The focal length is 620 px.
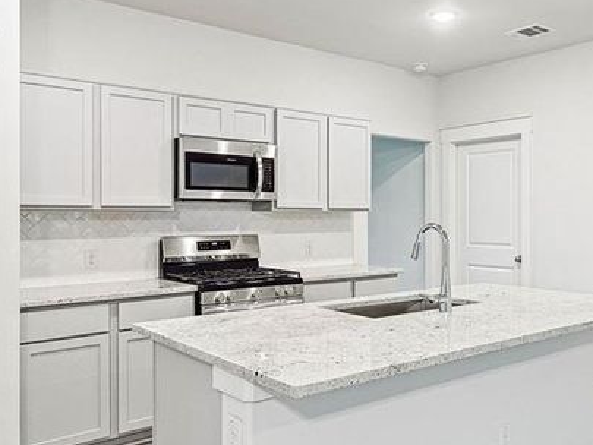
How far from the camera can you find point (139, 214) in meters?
4.33

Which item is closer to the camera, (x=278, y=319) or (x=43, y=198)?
(x=278, y=319)

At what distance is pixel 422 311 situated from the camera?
294 cm

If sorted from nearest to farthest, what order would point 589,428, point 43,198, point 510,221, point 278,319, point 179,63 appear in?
1. point 278,319
2. point 589,428
3. point 43,198
4. point 179,63
5. point 510,221

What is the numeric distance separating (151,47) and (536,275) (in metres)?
3.49

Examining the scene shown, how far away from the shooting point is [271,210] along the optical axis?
4.85m

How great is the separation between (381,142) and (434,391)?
15.6 ft

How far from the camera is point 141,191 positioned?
411cm

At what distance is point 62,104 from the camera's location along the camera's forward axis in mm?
3846

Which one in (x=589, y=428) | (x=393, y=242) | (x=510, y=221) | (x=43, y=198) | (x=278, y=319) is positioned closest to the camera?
(x=278, y=319)

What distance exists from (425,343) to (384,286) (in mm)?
2934

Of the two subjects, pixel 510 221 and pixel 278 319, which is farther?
pixel 510 221

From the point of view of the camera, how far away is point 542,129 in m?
5.06

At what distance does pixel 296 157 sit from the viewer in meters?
4.91

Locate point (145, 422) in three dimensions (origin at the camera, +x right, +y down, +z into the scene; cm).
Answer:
(-85, 115, 369)

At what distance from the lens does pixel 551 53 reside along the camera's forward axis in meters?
5.02

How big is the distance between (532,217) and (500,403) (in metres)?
2.97

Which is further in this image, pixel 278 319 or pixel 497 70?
pixel 497 70

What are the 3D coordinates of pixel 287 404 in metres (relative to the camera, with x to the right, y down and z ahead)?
(-0.02, 0.55, 1.89)

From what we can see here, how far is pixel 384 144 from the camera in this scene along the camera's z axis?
681cm

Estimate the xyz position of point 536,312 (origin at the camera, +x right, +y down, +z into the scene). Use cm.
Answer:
(106, 39, 265)

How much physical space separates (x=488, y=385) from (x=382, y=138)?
12.2 feet

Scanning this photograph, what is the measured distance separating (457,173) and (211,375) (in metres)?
4.39
